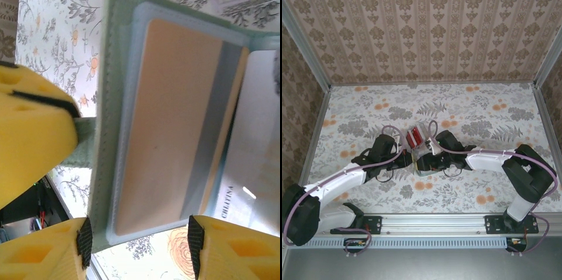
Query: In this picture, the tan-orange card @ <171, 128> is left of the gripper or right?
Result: right
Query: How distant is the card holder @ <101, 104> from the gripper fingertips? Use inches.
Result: 2 in
